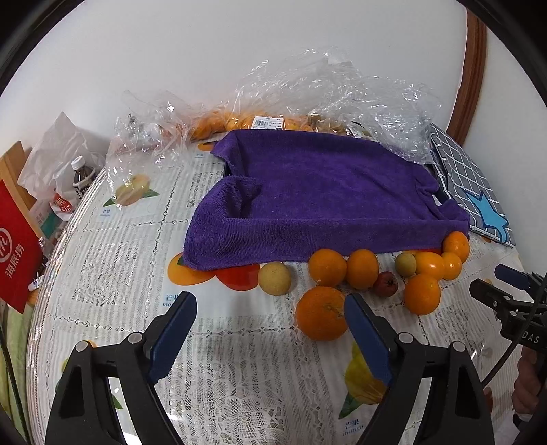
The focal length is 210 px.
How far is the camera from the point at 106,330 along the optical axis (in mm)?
127

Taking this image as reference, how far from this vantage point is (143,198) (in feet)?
0.775

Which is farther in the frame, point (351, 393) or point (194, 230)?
point (194, 230)

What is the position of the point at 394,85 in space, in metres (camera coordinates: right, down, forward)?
(0.221, -0.270, 0.252)

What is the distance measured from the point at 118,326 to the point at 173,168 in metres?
0.235

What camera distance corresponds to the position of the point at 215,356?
130 millimetres

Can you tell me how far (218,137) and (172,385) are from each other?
38.8 cm

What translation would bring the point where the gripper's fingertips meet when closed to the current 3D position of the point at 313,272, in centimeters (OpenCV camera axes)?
(3.5, -0.6, 3.7)

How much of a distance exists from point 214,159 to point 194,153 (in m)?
0.044

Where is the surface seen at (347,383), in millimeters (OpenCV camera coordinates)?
(56, 107, 119)

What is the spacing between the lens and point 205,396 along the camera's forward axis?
0.356ft

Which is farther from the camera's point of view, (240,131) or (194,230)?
(240,131)

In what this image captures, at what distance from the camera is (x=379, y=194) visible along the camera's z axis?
26.5cm

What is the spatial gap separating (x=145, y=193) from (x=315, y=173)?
0.777 ft

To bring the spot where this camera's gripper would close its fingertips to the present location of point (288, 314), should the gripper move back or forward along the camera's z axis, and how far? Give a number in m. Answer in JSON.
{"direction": "forward", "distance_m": 0.027}

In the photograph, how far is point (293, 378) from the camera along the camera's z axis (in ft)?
0.404

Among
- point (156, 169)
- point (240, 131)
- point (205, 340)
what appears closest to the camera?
point (205, 340)

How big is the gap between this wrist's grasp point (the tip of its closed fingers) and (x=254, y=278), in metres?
0.048

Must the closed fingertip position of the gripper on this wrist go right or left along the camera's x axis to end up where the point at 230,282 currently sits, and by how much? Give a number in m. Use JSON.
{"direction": "left", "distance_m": 0.033}

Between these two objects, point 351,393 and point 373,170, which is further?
point 373,170

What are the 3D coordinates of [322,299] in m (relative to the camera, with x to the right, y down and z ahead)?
(0.035, 0.042, 0.136)

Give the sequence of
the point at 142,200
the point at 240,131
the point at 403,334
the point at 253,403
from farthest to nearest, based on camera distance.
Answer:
the point at 240,131, the point at 142,200, the point at 253,403, the point at 403,334

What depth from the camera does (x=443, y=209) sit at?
0.237 metres

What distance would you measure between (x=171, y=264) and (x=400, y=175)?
36.9 centimetres

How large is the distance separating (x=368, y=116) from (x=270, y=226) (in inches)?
13.31

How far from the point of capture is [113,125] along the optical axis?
0.372 metres

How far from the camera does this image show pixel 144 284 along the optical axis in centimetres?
16.1
